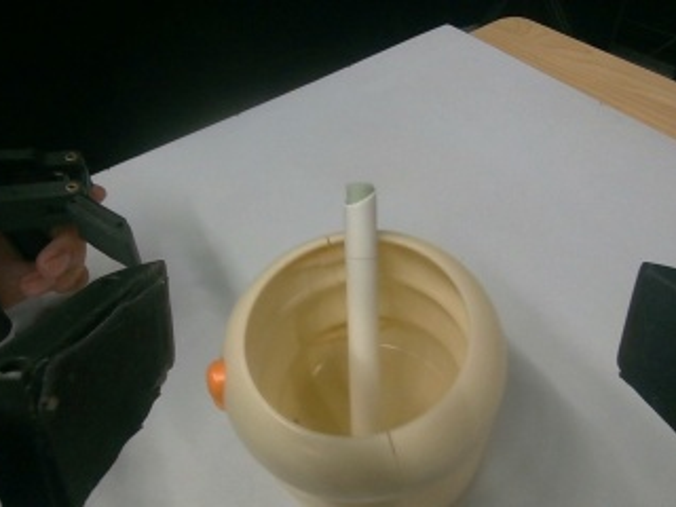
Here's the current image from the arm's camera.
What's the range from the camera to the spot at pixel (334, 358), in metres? 0.241 metres
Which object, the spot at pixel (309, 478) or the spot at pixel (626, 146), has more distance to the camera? The spot at pixel (626, 146)
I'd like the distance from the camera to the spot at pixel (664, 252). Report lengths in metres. 0.275 metres
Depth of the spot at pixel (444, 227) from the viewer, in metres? 0.313 metres
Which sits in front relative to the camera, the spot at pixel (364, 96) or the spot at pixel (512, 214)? The spot at pixel (512, 214)
